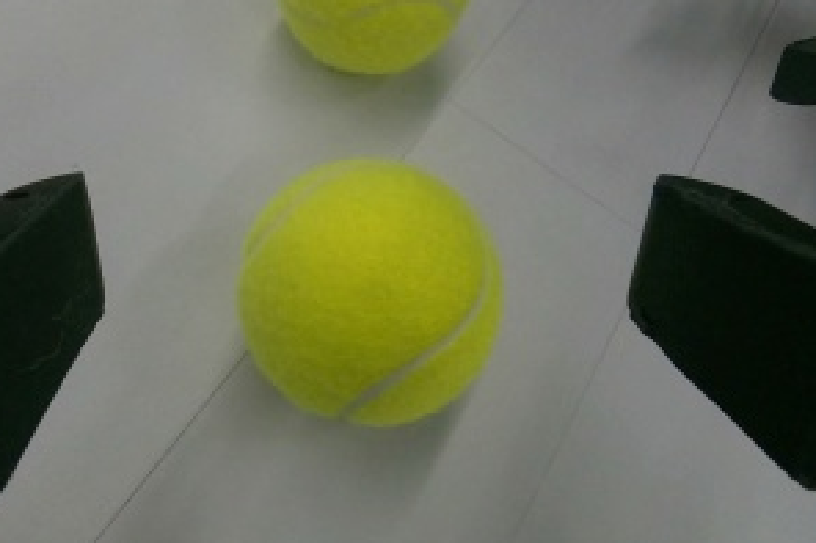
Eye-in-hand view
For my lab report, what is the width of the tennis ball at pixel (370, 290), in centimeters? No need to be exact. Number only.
6
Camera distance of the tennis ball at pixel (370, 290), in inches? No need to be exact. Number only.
5
